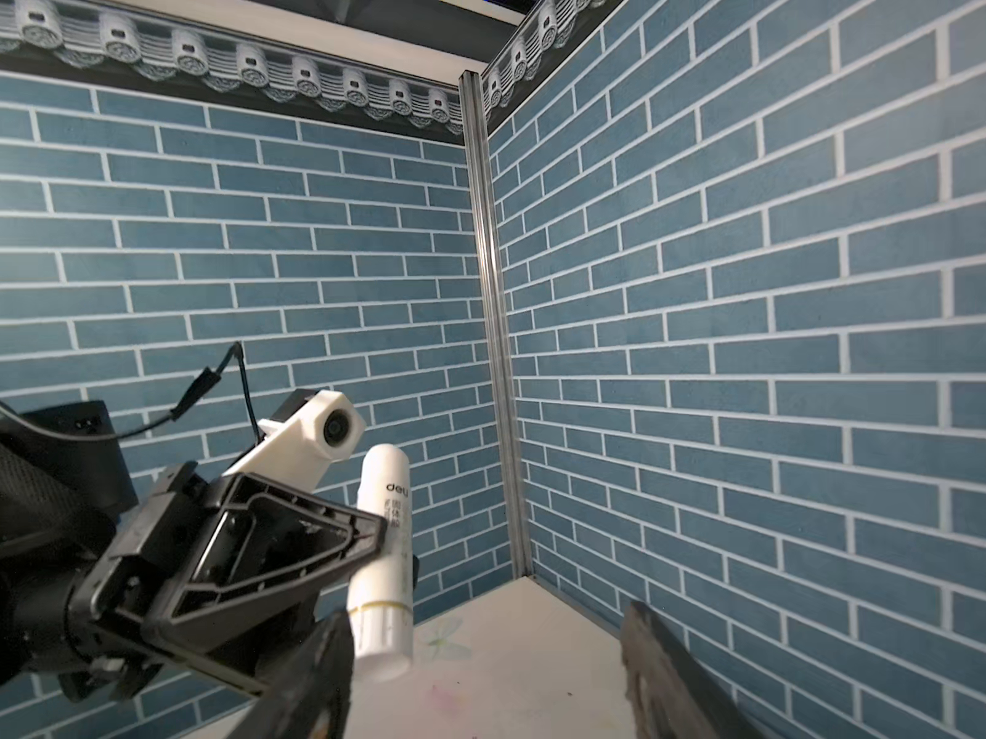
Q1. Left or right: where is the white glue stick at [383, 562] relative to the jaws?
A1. Left for the white glue stick at [383, 562].

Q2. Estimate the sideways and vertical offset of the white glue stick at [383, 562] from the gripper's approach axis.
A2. Go 37 mm to the left and 44 mm down.

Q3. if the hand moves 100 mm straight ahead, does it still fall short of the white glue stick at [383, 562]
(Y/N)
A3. N

